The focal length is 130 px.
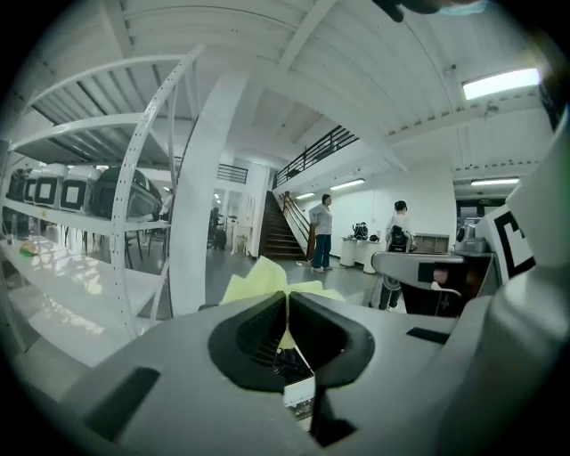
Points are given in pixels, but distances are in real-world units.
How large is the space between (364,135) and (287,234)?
322.7 cm

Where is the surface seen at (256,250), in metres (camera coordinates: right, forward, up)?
(-0.627, 2.942, -0.587)

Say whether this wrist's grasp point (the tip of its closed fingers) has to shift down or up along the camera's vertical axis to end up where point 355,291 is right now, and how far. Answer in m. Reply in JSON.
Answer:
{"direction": "down", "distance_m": 1.074}

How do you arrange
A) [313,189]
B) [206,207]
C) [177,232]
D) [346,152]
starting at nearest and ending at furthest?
1. [177,232]
2. [206,207]
3. [346,152]
4. [313,189]

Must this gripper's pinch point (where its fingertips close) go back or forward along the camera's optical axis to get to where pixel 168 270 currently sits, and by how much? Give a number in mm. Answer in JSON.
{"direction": "forward", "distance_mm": 635}

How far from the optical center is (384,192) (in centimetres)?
291.7

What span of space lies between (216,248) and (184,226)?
302.6 centimetres

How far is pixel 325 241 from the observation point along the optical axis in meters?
2.718

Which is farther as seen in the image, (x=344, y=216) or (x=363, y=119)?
(x=344, y=216)

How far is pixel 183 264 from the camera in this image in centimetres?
75.6

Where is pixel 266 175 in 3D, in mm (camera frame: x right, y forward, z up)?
(-415, 3101, 1170)

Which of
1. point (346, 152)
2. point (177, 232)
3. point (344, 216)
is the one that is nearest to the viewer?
point (177, 232)

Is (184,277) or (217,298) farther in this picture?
(217,298)

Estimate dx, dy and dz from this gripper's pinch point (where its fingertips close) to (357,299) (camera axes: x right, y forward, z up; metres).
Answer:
(1.087, 1.594, -1.069)

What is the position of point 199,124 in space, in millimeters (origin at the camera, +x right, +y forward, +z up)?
(-613, 739, 726)

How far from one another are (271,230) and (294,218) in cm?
97.6

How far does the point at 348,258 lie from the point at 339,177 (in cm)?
237.2

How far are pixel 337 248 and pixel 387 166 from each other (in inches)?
103.94

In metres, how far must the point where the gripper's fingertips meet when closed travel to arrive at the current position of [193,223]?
0.921

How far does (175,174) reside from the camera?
70.9cm

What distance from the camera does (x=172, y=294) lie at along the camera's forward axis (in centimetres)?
70.6

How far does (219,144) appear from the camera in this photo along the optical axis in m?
0.852

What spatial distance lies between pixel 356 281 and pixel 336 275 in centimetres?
43.7

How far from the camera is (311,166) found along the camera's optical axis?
394.9cm

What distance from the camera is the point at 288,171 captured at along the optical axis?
18.630 feet

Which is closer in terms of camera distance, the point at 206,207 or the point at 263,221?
the point at 206,207

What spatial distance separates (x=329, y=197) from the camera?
2.781m
